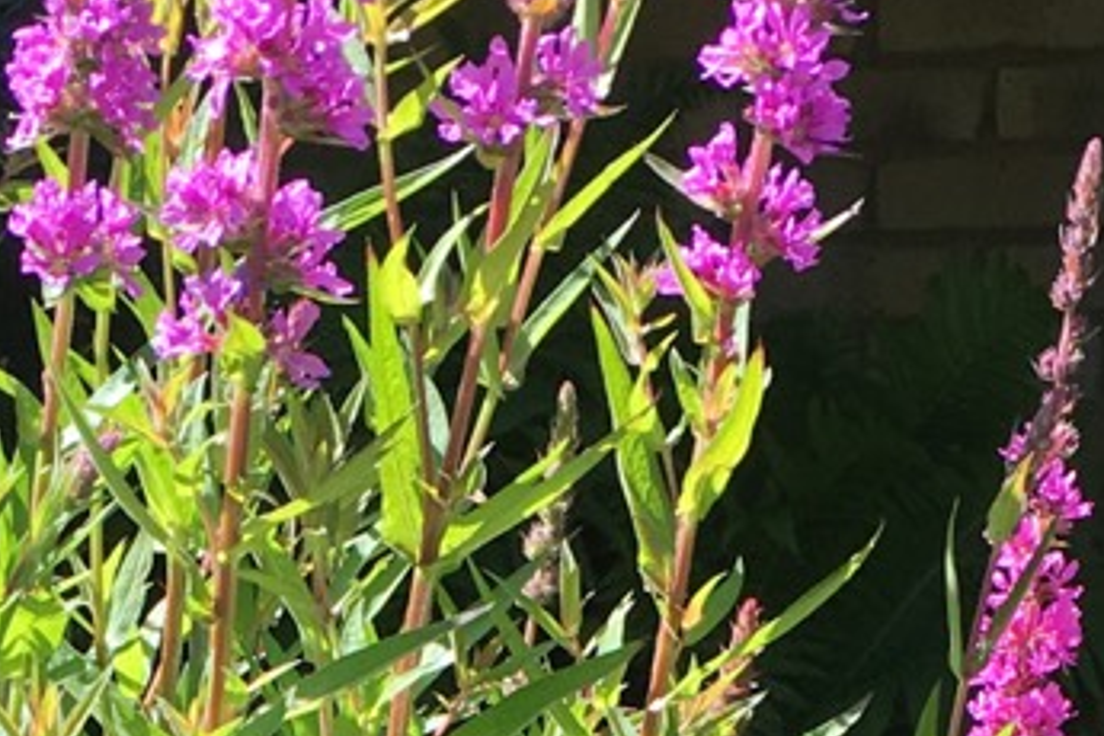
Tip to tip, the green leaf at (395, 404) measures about 0.10 m.
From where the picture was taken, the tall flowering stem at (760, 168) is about 1.81 m away.
